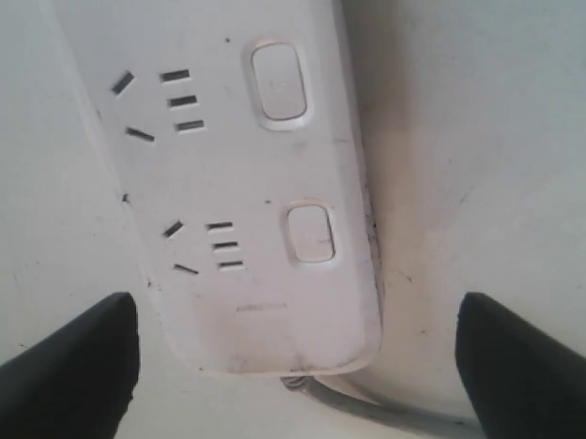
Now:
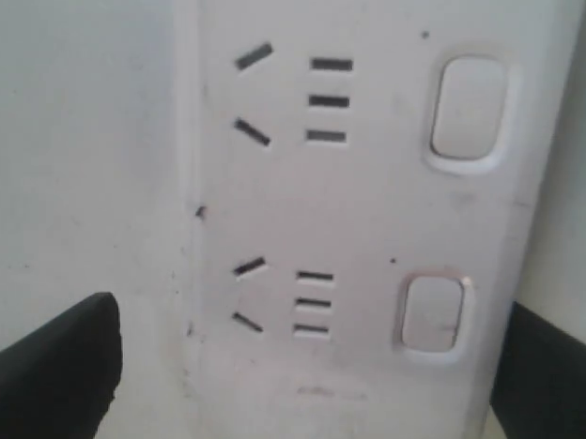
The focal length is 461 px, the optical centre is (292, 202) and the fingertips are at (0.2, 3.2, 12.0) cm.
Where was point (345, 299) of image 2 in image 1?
[246, 238]
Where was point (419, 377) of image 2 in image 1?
[316, 280]
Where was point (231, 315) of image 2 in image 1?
[173, 266]
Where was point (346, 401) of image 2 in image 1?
[272, 310]
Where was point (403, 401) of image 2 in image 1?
[310, 300]
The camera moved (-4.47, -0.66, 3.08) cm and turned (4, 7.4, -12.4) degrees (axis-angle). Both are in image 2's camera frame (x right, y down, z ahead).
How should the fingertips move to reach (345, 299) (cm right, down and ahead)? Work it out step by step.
Match in image 1: (246, 238)
Lens distortion: small
Without the rotation = (246, 238) rotated by (-4, -7.4, 12.4) degrees = (174, 254)
Parallax in x = 174 - 345 = -171 px
Pixels from centre = 174 - 292 = -118 px
Depth = (focal length × move right - pixels from centre × move ahead) / parallax = (461 × (-4.47) - (-118) × 3.08) / (-171) = (-2060.67 - (-363.44)) / (-171) = -1697.23 / (-171) = 9.9 cm
Right of the camera = (x - centre x) × depth / focal length = (345 - 292) × 9.9 / 461 = 1.1 cm
Down from the camera = (y - centre y) × depth / focal length = (299 - 202) × 9.9 / 461 = 2.1 cm
From the fingertips = (right, down, depth) - fingertips = (1.1, 2.1, 9.9) - (0.2, 3.2, 12.0) = (0.9, -1.1, -2.1) cm
Between the fingers? maybe
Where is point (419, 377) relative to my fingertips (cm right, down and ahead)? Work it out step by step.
Match in image 1: (316, 280)
Lens distortion: small
Without the rotation = (316, 280) rotated by (-4, -7.4, 12.4) degrees = (236, 311)
Parallax in x = 236 - 419 = -183 px
Pixels from centre = 236 - 292 = -56 px
Depth = (focal length × move right - pixels from centre × move ahead) / parallax = (461 × (-4.47) - (-56) × 3.08) / (-183) = (-2060.67 - (-172.48)) / (-183) = -1888.19 / (-183) = 10.3 cm
Right of the camera = (x - centre x) × depth / focal length = (419 - 292) × 10.3 / 461 = 2.8 cm
Down from the camera = (y - centre y) × depth / focal length = (377 - 202) × 10.3 / 461 = 3.9 cm
From the fingertips = (right, down, depth) - fingertips = (2.8, 3.9, 10.3) - (0.2, 3.2, 12.0) = (2.6, 0.7, -1.7) cm
Between the fingers? maybe
